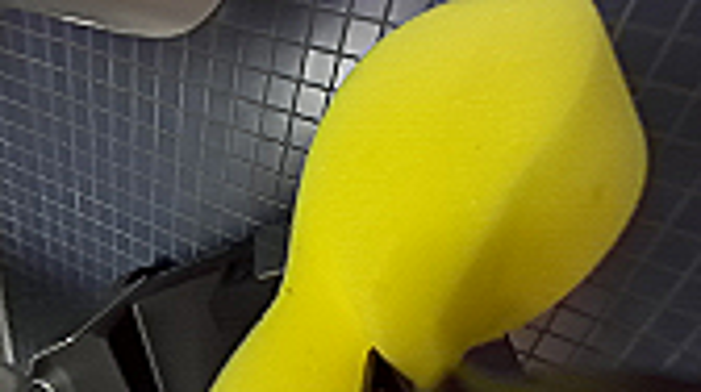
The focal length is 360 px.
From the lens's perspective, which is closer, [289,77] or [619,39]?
[619,39]

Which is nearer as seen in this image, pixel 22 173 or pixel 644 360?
pixel 644 360

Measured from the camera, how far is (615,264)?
0.471 m

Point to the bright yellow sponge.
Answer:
[469, 198]

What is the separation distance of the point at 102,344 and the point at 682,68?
30.14 inches

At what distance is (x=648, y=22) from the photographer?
14.95 inches

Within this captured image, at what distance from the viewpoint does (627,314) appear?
19.18 inches

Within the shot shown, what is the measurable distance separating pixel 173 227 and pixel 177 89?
0.911ft

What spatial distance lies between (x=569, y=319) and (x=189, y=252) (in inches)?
26.67

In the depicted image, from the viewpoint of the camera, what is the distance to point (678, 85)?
0.391 meters

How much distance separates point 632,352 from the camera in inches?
19.73

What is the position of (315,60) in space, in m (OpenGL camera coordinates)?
(-0.037, 0.202, -0.530)

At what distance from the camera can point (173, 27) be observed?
1.875 feet

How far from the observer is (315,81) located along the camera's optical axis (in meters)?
0.540

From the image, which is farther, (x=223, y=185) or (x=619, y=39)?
(x=223, y=185)

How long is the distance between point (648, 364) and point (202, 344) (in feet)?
2.012

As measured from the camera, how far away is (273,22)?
1.743 feet

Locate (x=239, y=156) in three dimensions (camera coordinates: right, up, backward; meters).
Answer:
(-0.175, 0.075, -0.633)
